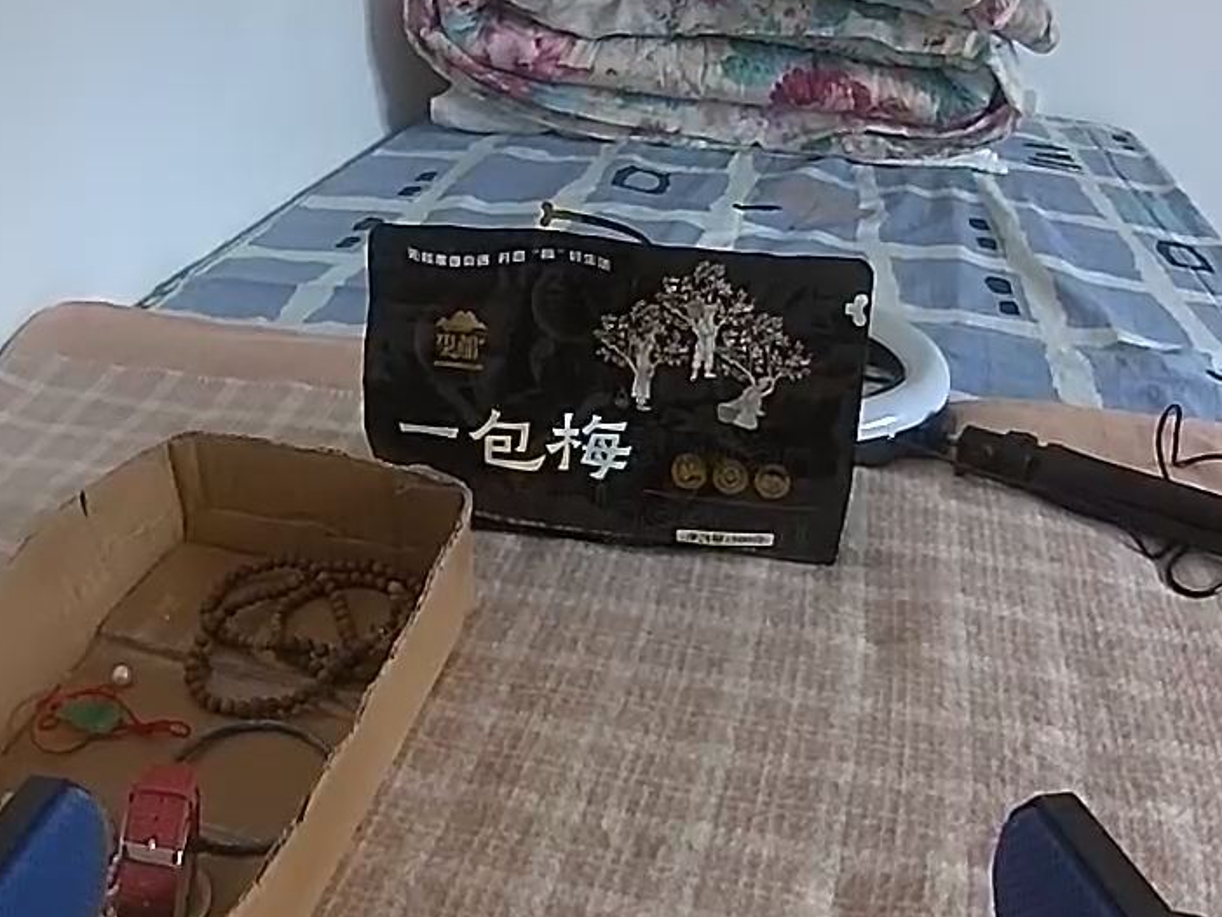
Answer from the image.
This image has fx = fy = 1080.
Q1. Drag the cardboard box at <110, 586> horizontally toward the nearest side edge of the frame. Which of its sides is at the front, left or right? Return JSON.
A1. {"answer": "left"}

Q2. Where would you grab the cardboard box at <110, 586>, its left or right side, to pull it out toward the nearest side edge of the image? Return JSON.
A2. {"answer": "left"}

